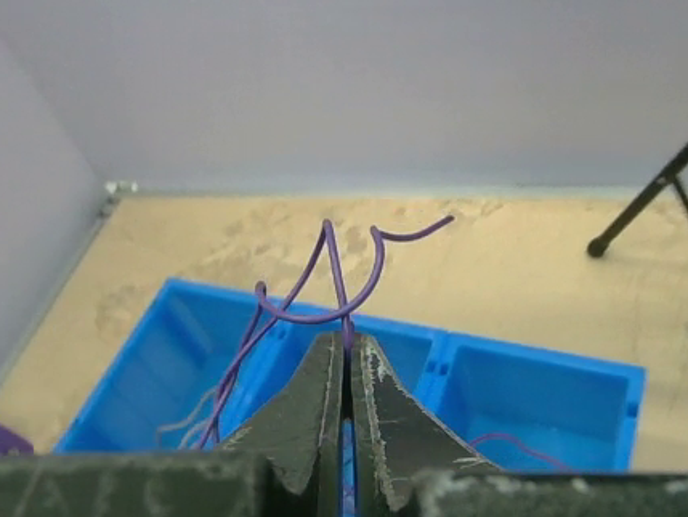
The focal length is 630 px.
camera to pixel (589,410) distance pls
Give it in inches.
about 20.0 inches

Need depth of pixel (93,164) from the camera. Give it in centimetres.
about 98.3 centimetres

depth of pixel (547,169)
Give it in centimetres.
about 76.0 centimetres

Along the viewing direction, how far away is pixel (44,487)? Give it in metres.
about 0.033 metres

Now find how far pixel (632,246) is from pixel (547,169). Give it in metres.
about 0.146 metres

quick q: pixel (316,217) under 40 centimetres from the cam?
no

